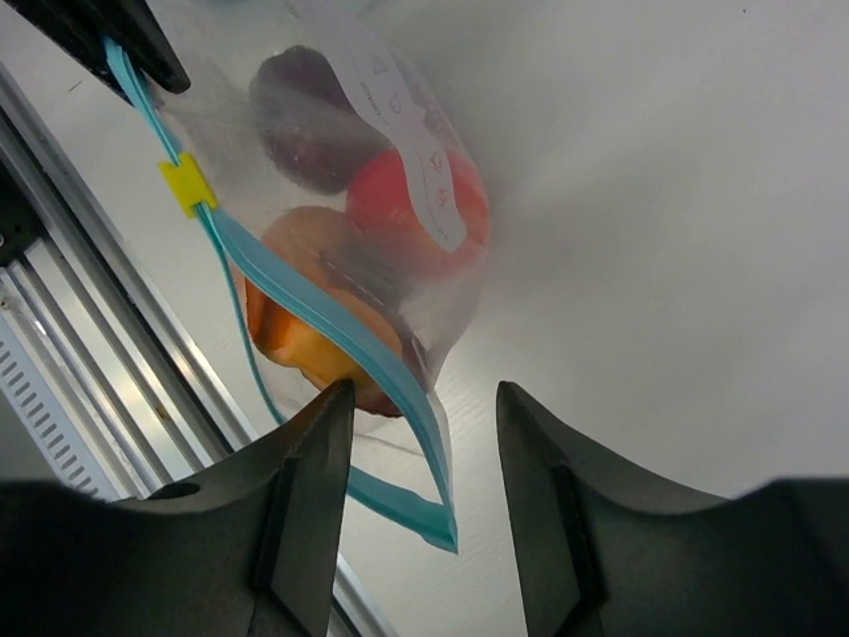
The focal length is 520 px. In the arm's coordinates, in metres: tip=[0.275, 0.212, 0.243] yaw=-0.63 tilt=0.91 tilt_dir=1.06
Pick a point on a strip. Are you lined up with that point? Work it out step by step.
Strip: pixel (361, 341)
Where the gripper would land, going straight down: (423, 391)
Offset right in the picture ≈ -0.014 m
Offset up in the picture ≈ 0.014 m
Picture right, in the arm's axes = (cos(yaw), sin(yaw)) = (cos(-0.63), sin(-0.63)) = (0.808, -0.589)
Picture up, in the arm's axes = (-sin(yaw), cos(yaw)) = (0.589, 0.808)
Move = offset right × picture right + offset up × picture up = -0.014 × (0.808, -0.589) + 0.014 × (0.589, 0.808) = (-0.003, 0.020) m
Goal = tip + move = (0.275, 0.212) + (-0.003, 0.020) = (0.272, 0.232) m
Length of the move = √((-0.003)² + 0.020²) = 0.02022 m
Lined up (within 0.02 m)? 0.02022 ≥ 0.02, so no
